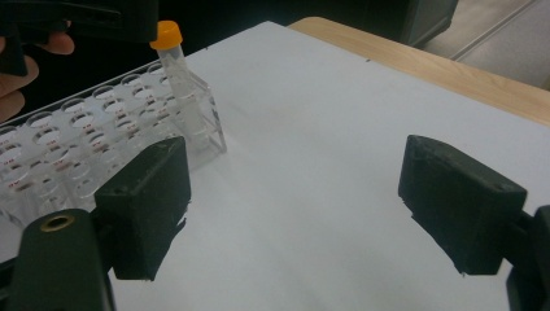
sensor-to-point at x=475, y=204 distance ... 2.8 inches
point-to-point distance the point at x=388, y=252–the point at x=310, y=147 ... 4.5 inches
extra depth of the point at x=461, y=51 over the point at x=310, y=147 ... 54.9 inches
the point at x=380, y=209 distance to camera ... 8.5 inches
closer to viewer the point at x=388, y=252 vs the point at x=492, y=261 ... the point at x=492, y=261
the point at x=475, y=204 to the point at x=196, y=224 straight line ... 7.4 inches
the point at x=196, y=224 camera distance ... 8.6 inches
